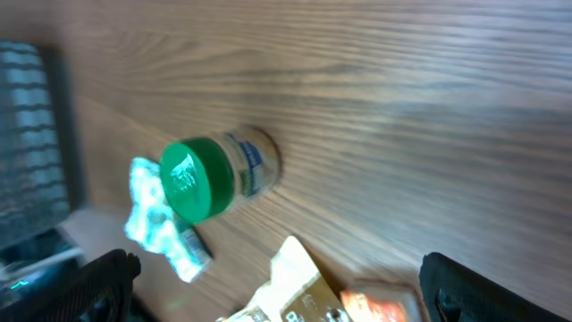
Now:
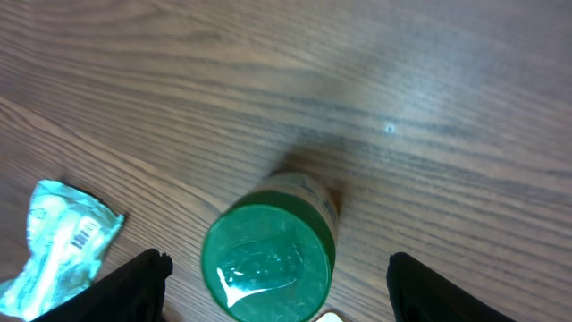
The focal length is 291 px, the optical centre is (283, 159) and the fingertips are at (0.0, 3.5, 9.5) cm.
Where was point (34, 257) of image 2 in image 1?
[135, 203]
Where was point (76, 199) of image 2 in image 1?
[151, 168]
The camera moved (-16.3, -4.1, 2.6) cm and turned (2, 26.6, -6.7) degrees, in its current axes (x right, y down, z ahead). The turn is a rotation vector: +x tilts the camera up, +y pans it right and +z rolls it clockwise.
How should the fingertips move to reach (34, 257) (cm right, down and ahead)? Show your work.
In image 1: (135, 203)
Lens distortion: small
With the camera's turn undone = (135, 203) rotated by (-2, -26.6, 6.7) degrees = (-122, 201)
Parallax in x = -122 − 34 = -156 px
Pixels from centre = -122 − 283 = -405 px
Depth = (focal length × move right − pixels from centre × move ahead) / parallax = (291 × (-16.3) − (-405) × 2.6) / (-156) = (-4743.3 − (-1053)) / (-156) = -3690.3 / (-156) = 23.7 cm
Right of the camera ≈ -20.6 cm
Down from the camera ≈ 8.1 cm
From the fingertips = (right, down, depth) − fingertips = (-20.6, 8.1, 23.7) − (0.0, 3.5, 9.5) = (-20.6, 4.6, 14.2) cm
Between the fingers? no
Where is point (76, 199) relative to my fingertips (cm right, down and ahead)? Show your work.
In image 1: (151, 168)
Lens distortion: small
With the camera's turn undone = (151, 168) rotated by (-2, -26.6, 6.7) degrees = (-77, 152)
Parallax in x = -77 − 76 = -153 px
Pixels from centre = -77 − 283 = -360 px
Depth = (focal length × move right − pixels from centre × move ahead) / parallax = (291 × (-16.3) − (-360) × 2.6) / (-153) = (-4743.3 − (-936)) / (-153) = -3807.3 / (-153) = 24.9 cm
Right of the camera ≈ -18.0 cm
Down from the camera ≈ 3.4 cm
From the fingertips = (right, down, depth) − fingertips = (-18.0, 3.4, 24.9) − (0.0, 3.5, 9.5) = (-18.0, -0.1, 15.4) cm
Between the fingers? no
